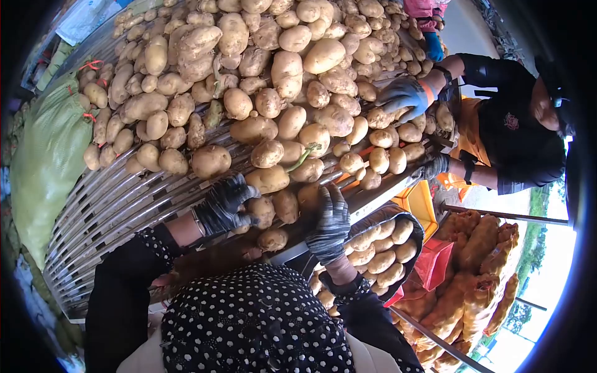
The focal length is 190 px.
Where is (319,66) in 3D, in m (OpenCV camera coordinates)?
(0.057, -0.231, 0.317)

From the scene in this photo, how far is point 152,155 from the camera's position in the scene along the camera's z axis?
311 mm

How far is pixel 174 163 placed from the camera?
329mm

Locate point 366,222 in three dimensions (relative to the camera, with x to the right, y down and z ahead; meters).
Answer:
(0.220, 0.109, 0.516)

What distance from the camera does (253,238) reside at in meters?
0.387

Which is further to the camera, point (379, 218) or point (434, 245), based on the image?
point (434, 245)

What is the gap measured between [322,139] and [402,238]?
1.459 ft

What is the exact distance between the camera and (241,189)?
0.324 m

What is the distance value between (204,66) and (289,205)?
0.322 m

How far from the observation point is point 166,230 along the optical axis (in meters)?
0.272

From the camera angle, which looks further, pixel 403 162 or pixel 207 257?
pixel 403 162

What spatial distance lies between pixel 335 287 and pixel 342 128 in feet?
1.122

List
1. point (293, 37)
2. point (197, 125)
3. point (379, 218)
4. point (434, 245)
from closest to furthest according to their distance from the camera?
point (293, 37) < point (197, 125) < point (379, 218) < point (434, 245)

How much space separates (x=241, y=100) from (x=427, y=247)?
1166mm

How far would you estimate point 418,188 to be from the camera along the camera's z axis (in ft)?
2.594

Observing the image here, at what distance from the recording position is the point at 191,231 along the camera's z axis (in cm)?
29.9

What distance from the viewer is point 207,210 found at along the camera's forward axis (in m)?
0.321

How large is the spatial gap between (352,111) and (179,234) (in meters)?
0.442

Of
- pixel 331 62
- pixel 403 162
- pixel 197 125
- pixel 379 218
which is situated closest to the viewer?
pixel 331 62

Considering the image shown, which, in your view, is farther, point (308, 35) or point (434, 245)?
point (434, 245)

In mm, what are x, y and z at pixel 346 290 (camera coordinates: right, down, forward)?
(114, 215, 333)

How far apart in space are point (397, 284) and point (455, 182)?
49.7cm

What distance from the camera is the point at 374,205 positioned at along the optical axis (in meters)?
0.420
